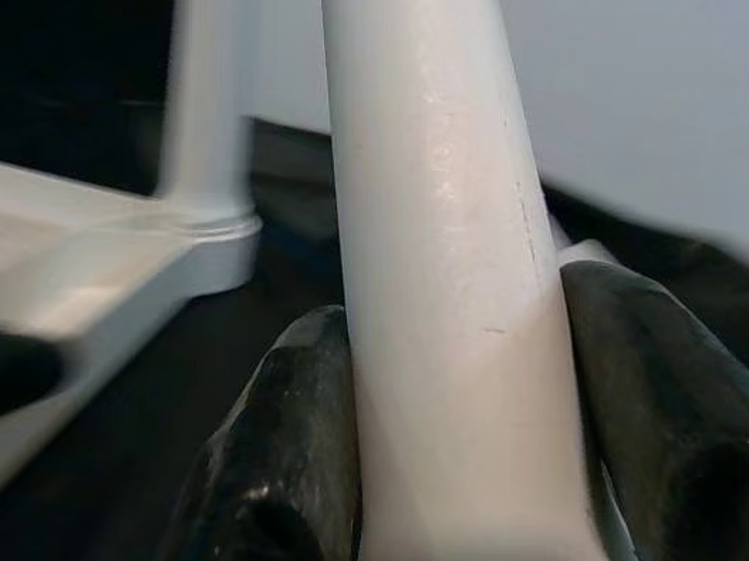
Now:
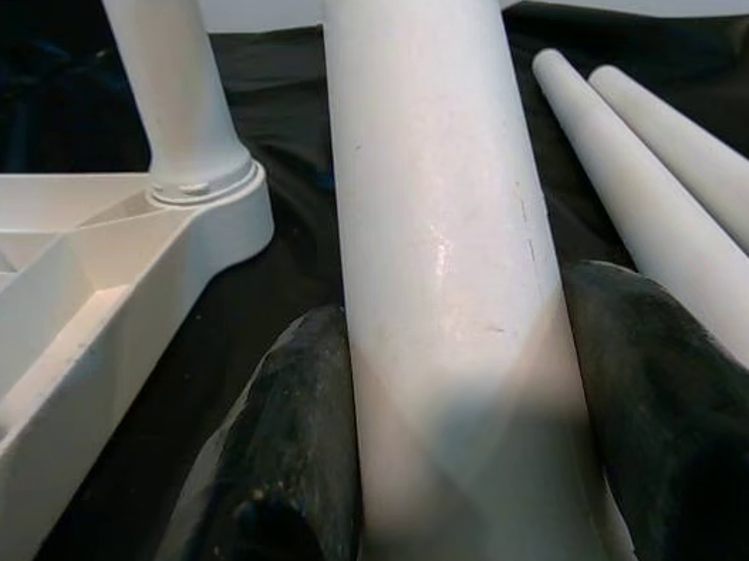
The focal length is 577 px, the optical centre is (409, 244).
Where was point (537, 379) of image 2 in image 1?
moved
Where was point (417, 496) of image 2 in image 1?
moved
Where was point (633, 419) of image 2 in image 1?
on the gripper
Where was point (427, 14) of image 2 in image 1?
moved
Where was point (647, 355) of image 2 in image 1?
on the gripper
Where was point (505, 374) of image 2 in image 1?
moved
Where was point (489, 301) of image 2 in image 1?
moved
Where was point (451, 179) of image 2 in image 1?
moved
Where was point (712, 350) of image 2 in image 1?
on the gripper
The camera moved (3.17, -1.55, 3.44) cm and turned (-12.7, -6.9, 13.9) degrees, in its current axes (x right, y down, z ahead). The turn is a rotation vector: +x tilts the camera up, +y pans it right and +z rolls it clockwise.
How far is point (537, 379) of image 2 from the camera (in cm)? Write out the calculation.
Match in image 1: it moved, so can't triangulate
Depth ≈ 7.8 cm
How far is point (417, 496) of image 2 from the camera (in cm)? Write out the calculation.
Match in image 1: it moved, so can't triangulate
Depth ≈ 7.3 cm
